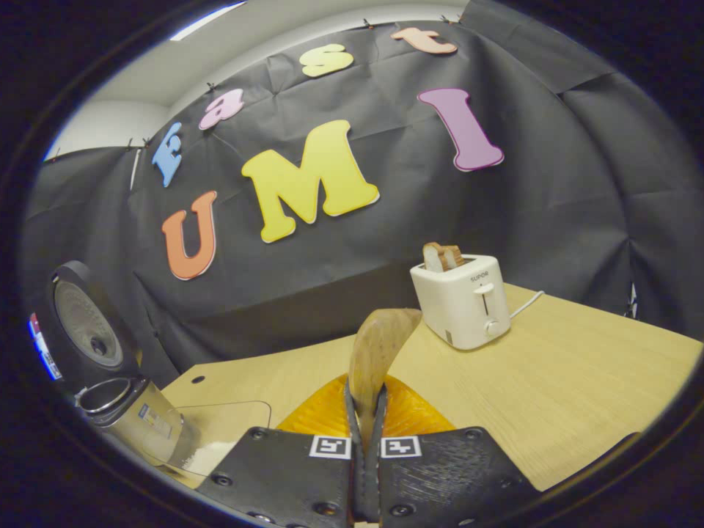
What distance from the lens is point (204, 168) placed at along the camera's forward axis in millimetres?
706

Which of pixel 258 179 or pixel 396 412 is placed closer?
pixel 396 412

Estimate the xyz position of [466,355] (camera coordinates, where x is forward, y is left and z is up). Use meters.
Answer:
(0.368, -0.204, -0.181)

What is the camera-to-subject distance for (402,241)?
0.564 meters

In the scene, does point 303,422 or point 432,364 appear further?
point 432,364

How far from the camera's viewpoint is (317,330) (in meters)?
0.642

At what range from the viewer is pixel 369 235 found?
575 millimetres

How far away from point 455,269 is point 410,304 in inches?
8.36

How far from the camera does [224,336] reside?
0.704 metres

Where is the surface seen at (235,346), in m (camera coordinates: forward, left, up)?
(0.704, 0.402, -0.305)

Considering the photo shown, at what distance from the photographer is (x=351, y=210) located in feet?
1.899

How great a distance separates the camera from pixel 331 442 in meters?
0.061

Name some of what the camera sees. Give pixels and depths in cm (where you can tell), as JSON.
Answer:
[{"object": "worktop", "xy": [556, 381]}, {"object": "open rice cooker", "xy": [116, 411]}, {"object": "toaster", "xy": [463, 299], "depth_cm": 36.2}, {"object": "wooden spoon", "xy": [375, 350]}, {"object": "clear container", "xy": [219, 433]}]

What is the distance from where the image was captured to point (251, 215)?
658 mm

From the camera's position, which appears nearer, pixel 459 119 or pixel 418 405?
pixel 418 405

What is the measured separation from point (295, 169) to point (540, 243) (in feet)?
2.331

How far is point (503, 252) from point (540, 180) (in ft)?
0.899

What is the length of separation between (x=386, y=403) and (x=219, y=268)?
73.8 cm
